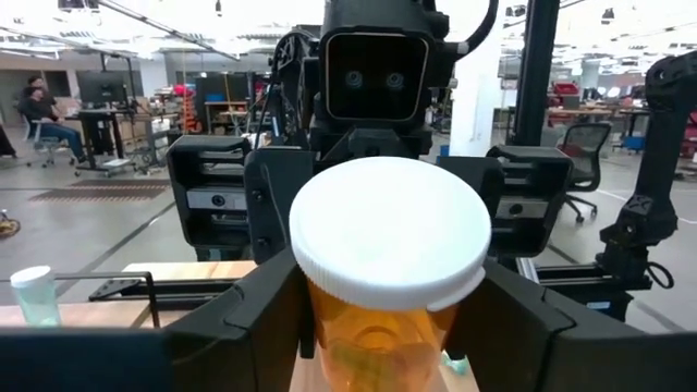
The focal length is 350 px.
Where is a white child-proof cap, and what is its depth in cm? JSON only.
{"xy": [35, 276], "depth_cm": 30.5}
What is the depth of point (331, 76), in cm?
17.5
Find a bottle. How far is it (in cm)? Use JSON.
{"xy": [390, 255], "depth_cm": 7.5}
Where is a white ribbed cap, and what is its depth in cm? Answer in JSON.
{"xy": [390, 222], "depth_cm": 8.0}
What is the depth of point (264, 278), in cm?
7.8
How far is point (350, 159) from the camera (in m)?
0.17
